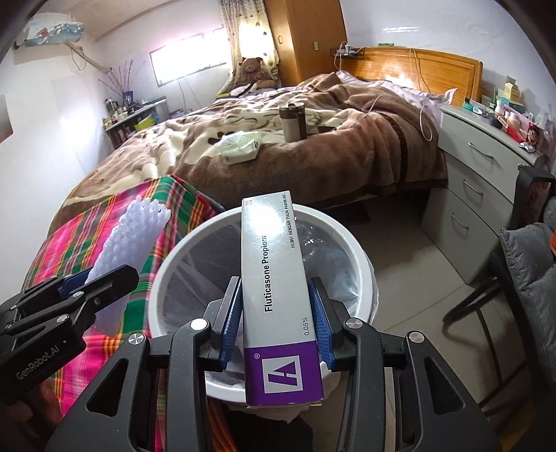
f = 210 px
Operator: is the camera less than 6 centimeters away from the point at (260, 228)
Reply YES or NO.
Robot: NO.
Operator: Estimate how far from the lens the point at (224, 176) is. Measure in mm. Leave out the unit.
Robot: 562
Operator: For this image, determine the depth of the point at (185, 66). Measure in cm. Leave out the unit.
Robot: 184.3
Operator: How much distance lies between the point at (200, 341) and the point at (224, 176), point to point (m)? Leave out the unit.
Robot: 0.537
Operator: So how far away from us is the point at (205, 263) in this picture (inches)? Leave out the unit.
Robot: 11.6
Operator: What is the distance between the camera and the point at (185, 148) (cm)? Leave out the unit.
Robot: 75.4
